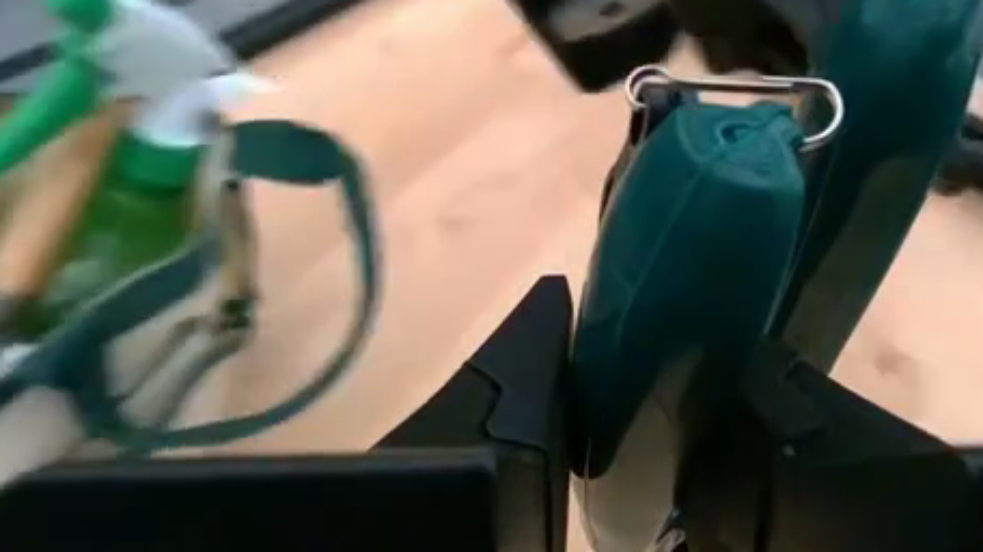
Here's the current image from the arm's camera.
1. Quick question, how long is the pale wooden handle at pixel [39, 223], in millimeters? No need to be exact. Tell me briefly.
Measured end to end, the pale wooden handle at pixel [39, 223] is approximately 67 millimeters.
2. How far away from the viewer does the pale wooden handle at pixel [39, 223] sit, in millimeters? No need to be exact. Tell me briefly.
In camera coordinates, the pale wooden handle at pixel [39, 223] has a depth of 230 millimeters.
